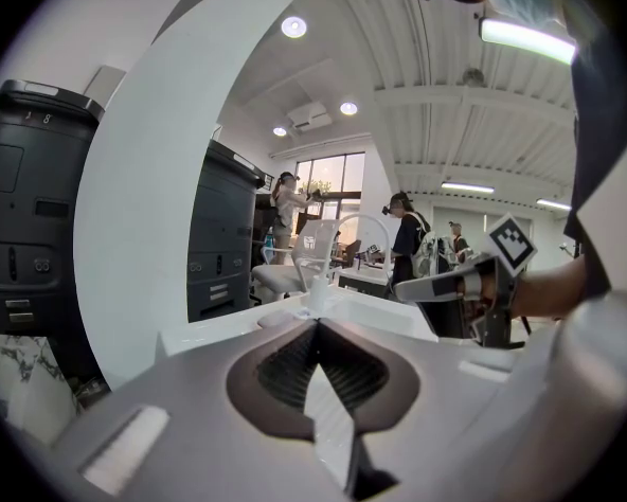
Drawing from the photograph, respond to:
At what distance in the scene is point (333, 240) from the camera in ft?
1.77

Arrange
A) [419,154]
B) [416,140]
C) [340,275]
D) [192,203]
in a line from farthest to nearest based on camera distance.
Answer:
[419,154]
[416,140]
[340,275]
[192,203]

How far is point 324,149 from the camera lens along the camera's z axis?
17.797 feet

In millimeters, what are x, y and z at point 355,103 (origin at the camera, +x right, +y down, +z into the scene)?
(1217, -4189, 3419)

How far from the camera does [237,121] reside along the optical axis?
14.391 feet

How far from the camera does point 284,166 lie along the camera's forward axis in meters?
6.53

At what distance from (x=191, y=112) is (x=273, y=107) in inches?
249.78

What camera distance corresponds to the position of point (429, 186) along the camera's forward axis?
133.25 inches

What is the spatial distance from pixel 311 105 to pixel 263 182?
5056mm

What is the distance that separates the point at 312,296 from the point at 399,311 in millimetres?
354

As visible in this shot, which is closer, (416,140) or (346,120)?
(416,140)

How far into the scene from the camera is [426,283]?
169 millimetres

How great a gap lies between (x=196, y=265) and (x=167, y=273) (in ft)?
1.14

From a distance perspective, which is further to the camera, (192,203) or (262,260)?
(262,260)

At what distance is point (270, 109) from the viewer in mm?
4356

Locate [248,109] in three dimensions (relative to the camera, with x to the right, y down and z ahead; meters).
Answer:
(-2.354, -5.113, 4.297)

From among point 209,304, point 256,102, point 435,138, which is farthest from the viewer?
point 256,102

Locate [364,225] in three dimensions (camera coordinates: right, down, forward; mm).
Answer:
(1596, -799, 4770)

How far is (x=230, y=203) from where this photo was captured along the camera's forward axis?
644 mm

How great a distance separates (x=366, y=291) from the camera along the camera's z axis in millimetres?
1261

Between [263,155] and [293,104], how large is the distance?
2.43 metres

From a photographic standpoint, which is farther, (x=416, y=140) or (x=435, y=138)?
(x=416, y=140)

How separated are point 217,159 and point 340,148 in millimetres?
5940
